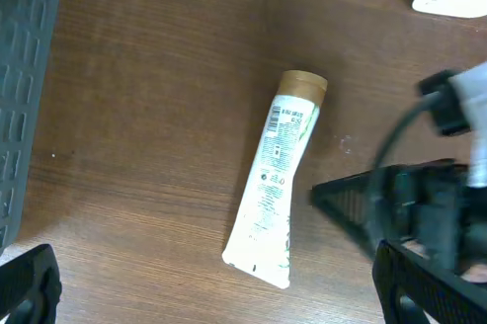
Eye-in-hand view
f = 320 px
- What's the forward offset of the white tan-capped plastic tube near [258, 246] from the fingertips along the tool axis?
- It's 17.6 cm.
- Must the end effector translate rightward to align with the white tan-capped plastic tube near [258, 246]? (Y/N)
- Y
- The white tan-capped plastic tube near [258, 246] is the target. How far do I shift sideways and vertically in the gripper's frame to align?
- Go 4.1 cm to the right and 16.1 cm down.
